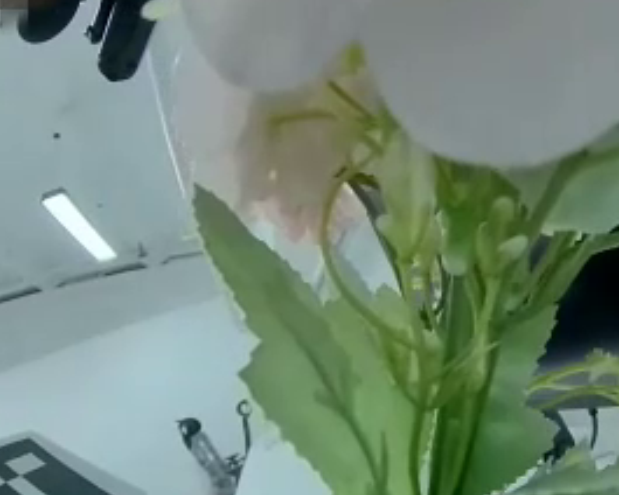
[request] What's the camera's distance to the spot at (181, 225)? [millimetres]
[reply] about 4200 millimetres
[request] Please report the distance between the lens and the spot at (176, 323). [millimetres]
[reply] about 4179 millimetres
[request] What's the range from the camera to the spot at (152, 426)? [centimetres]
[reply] about 350.0 centimetres
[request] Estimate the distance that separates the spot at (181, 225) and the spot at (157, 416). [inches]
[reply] about 81.0 inches
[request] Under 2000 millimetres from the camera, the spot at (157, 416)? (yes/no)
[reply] no
